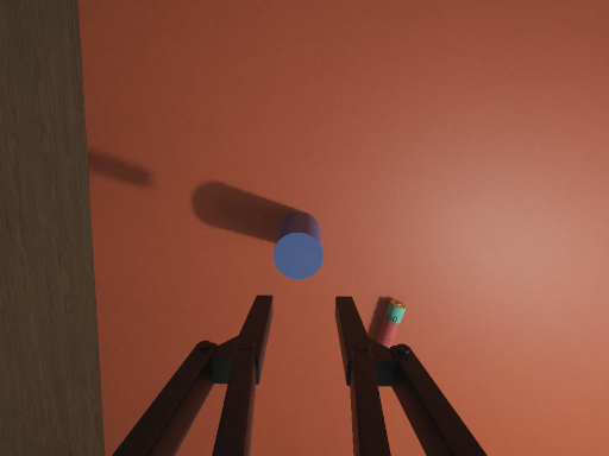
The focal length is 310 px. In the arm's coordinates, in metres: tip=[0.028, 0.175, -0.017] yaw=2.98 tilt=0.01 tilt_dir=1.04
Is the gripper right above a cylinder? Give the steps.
Cylinder: pixel (299, 246)
Spot straight below the gripper: (305, 263)
Gap right in the picture ≈ -0.004 m
Gap up in the picture ≈ 0.013 m
Picture right, in the arm's axes = (cos(yaw), sin(yaw)) = (cos(2.98), sin(2.98)) = (-0.987, 0.161)
Picture up, in the arm's axes = (-sin(yaw), cos(yaw)) = (-0.161, -0.987)
Move = gap right · picture right + gap up · picture up = -0.004 · (-0.987, 0.161) + 0.013 · (-0.161, -0.987) = (0.002, -0.013) m
New position = tip + move = (0.028, 0.175) + (0.002, -0.013) = (0.030, 0.162) m
Length of the move = √(0.002² + (-0.013)²) = 0.013 m
Lined up (within 0.02 m)? 0.013 < 0.02, so yes
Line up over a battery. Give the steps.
Battery: pixel (391, 323)
Spot straight below the gripper: (305, 263)
Gap right in the picture ≈ 0.077 m
Gap up in the picture ≈ -0.075 m
Picture right, in the arm's axes = (cos(yaw), sin(yaw)) = (cos(2.98), sin(2.98)) = (-0.987, 0.161)
Picture up, in the arm's axes = (-sin(yaw), cos(yaw)) = (-0.161, -0.987)
Move = gap right · picture right + gap up · picture up = 0.077 · (-0.987, 0.161) + (-0.075) · (-0.161, -0.987) = (-0.064, 0.086) m
New position = tip + move = (0.028, 0.175) + (-0.064, 0.086) = (-0.036, 0.261) m
Length of the move = √((-0.064)² + 0.086²) = 0.107 m
Lined up before the move (within 0.02 m)? 0.107 ≥ 0.02, so no
